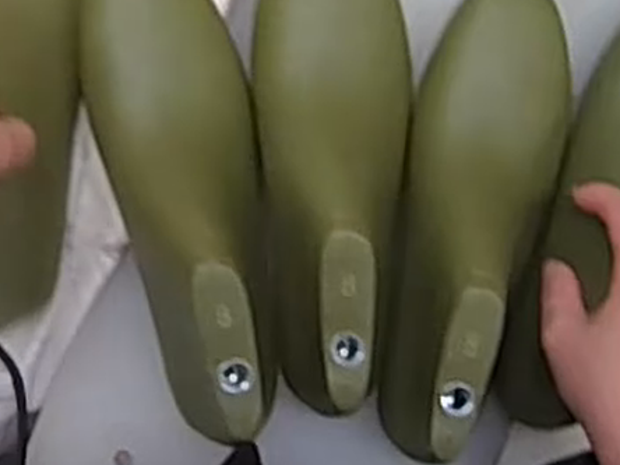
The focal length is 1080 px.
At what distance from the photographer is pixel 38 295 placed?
0.556 metres

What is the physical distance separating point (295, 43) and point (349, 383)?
6.79 inches

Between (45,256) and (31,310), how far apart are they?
29 millimetres

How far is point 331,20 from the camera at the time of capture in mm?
556

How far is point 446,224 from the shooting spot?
1.720 ft

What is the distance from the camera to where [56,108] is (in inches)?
21.34

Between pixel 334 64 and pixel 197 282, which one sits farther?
pixel 334 64

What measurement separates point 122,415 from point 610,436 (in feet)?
0.839

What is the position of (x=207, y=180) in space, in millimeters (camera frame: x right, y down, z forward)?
(-51, -25, 537)

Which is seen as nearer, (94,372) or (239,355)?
(239,355)

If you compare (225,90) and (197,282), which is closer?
(197,282)

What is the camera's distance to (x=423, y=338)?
1.717 ft

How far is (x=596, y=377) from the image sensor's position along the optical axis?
48.1cm

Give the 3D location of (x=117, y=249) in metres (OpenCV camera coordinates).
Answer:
(-0.101, 0.009, 0.568)

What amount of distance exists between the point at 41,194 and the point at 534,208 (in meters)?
0.250

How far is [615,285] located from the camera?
0.499m

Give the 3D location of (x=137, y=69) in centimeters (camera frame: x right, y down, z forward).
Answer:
(-8.6, -8.0, 54.4)

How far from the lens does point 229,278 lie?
0.487m

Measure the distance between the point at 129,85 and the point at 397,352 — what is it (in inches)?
7.49

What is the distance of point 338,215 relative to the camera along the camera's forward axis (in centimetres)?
50.4

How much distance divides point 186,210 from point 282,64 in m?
0.094
